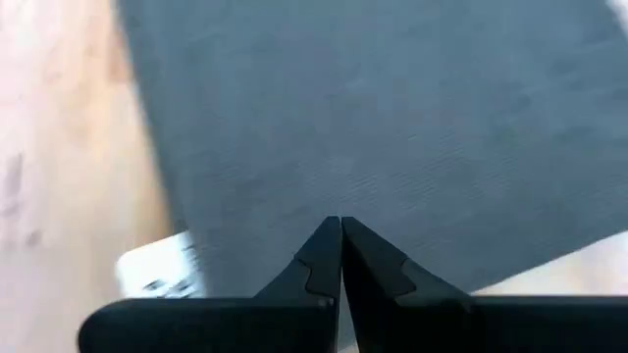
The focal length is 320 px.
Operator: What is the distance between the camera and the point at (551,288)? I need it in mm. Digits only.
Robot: 153
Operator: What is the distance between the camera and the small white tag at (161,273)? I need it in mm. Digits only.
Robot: 128
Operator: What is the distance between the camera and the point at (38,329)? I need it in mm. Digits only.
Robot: 120
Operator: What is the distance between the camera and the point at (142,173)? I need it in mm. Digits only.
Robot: 133
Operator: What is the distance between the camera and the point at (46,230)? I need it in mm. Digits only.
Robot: 125
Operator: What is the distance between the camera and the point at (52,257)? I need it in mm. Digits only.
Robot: 124
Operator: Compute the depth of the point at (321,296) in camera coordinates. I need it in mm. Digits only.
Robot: 58
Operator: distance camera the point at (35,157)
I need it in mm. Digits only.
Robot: 128
